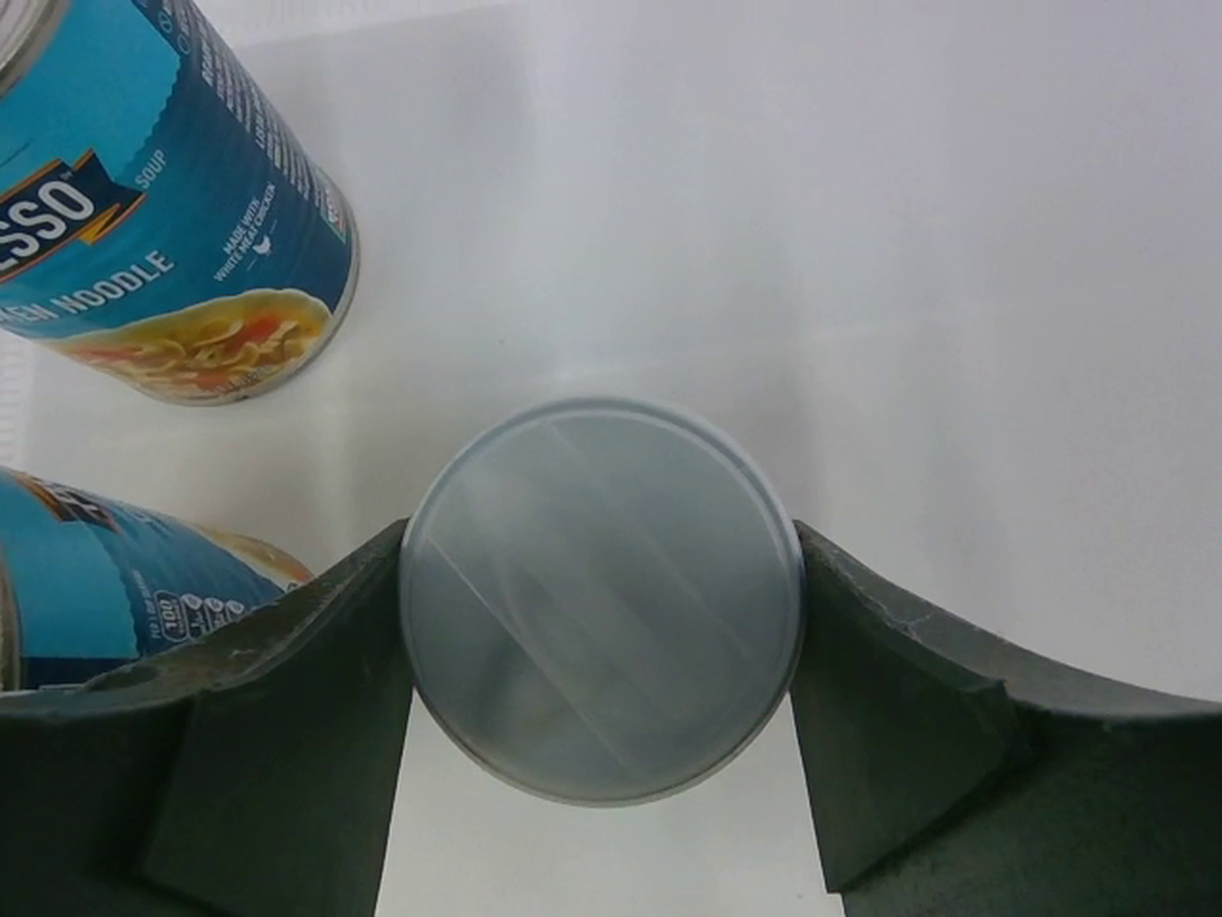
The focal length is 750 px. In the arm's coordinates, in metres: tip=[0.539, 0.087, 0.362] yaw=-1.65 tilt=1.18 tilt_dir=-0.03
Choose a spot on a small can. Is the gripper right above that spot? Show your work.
Small can: at (180, 243)
Spot straight below the gripper: (601, 544)
Offset right in the image ≈ -0.084 m
Offset up in the image ≈ 0.060 m
Image right, in the arm's axes = (cos(yaw), sin(yaw)) = (cos(-1.65), sin(-1.65)) = (-0.079, -0.997)
Image up, in the arm's axes = (-sin(yaw), cos(yaw)) = (0.997, -0.079)
Move = offset right × image right + offset up × image up = -0.084 × (-0.079, -0.997) + 0.060 × (0.997, -0.079) = (0.066, 0.079) m
New position = tip + move = (0.539, 0.087) + (0.066, 0.079) = (0.605, 0.166) m
Distance to move = √(0.066² + 0.079²) = 0.103 m
Lined up (within 0.02 m)? 0.103 ≥ 0.02, so no
